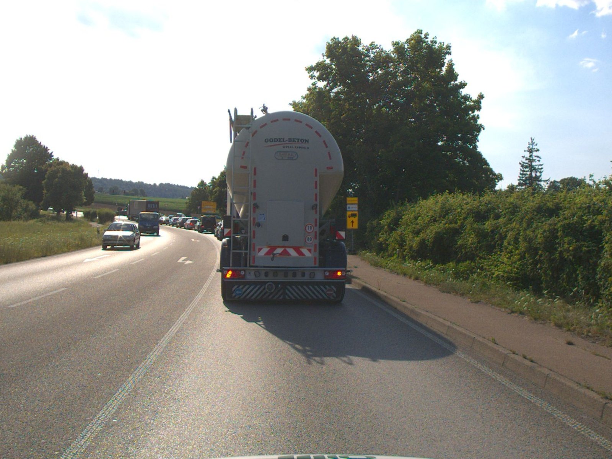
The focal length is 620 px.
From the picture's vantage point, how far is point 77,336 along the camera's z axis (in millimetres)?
8432

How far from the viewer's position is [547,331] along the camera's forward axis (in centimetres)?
870

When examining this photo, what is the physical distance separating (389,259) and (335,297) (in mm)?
12313

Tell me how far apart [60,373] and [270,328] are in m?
3.56

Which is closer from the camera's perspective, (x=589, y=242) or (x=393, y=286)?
(x=589, y=242)

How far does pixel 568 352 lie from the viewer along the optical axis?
23.5ft

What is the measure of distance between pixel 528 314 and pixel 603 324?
72.0 inches

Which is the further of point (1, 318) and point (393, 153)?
point (393, 153)

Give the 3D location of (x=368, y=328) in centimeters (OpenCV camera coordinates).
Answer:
(96, 144, 946)

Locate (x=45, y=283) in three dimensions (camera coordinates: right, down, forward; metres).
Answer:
(-6.46, 1.28, 15.21)

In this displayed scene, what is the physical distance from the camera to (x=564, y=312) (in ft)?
29.5

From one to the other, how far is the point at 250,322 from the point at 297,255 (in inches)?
93.5

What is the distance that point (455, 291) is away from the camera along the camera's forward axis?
13.9 m

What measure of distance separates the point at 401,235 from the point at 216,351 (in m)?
16.4

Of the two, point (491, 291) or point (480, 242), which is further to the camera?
point (480, 242)

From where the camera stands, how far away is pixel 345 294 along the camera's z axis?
47.1 ft

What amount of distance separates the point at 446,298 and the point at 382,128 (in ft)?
76.9

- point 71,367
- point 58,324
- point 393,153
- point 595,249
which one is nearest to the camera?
point 71,367

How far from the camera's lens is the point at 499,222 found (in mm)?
15213

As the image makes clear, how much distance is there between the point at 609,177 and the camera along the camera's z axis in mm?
11947

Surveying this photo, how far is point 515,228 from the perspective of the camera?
14371 millimetres

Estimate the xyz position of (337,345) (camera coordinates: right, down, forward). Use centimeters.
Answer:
(41, 144, 803)

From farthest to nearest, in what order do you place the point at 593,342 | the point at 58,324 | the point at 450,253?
the point at 450,253 > the point at 58,324 > the point at 593,342
